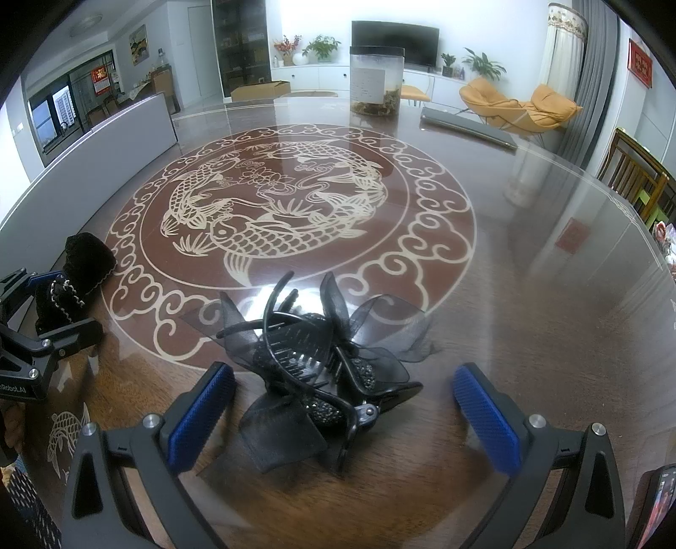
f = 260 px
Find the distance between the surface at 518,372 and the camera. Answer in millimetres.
112 millimetres
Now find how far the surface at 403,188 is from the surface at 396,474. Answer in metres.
0.203 metres
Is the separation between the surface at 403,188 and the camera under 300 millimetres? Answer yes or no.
yes
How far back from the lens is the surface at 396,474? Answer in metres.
0.088 metres
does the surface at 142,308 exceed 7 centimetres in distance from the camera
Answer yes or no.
yes
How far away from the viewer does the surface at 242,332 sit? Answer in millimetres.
110 millimetres
